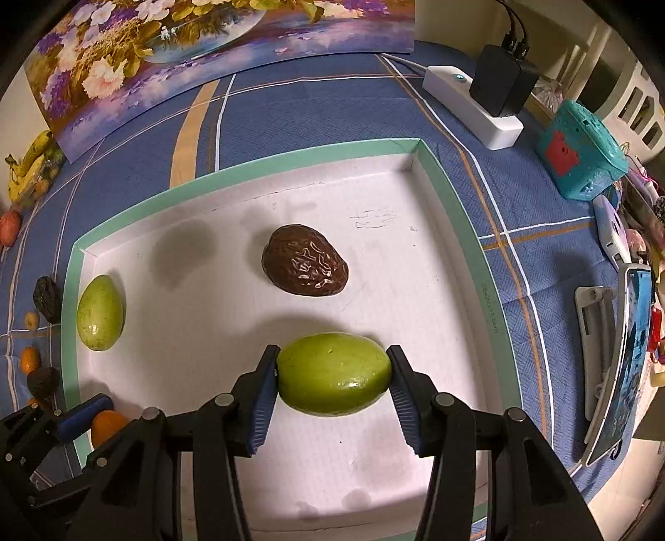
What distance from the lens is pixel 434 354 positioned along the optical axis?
131mm

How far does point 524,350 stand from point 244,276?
0.615ft

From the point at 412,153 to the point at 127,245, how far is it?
0.763 ft

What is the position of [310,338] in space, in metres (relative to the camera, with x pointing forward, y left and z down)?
(0.106, 0.009, 0.022)

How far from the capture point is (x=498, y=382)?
0.11m

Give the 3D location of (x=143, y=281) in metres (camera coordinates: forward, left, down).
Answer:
(0.151, 0.138, -0.003)

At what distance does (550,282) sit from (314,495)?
21.8 cm

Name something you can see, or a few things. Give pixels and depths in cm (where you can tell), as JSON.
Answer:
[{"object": "flower painting", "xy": [216, 54]}, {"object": "green fruit", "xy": [335, 385], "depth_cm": 9.2}, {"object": "dark wrinkled fruit", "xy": [306, 266], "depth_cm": 12.2}]

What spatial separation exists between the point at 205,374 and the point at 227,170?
0.414ft

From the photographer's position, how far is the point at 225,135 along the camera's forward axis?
184 mm

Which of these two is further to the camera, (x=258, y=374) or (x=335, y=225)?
(x=335, y=225)

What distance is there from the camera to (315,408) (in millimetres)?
93

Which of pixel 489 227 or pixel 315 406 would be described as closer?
pixel 315 406

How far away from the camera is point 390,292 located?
14.3 centimetres

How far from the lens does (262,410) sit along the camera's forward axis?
0.252 feet

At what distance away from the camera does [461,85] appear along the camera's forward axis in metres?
0.17

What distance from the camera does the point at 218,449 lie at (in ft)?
0.17

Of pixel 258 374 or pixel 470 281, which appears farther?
pixel 470 281
